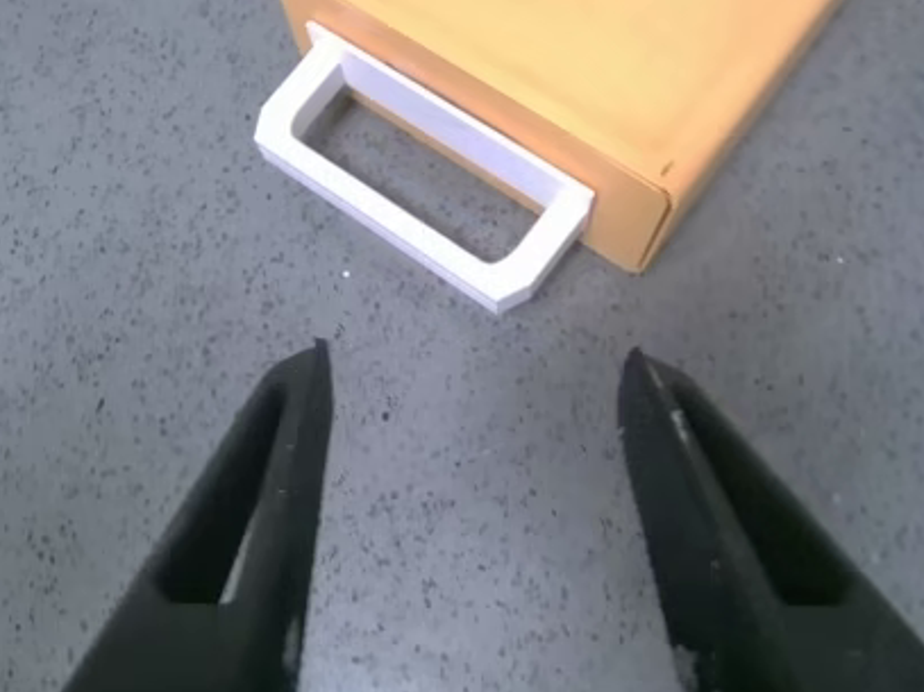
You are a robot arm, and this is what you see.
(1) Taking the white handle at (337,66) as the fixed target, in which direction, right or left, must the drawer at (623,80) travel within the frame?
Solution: Left.
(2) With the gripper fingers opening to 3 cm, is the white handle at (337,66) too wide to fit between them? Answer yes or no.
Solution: Yes.
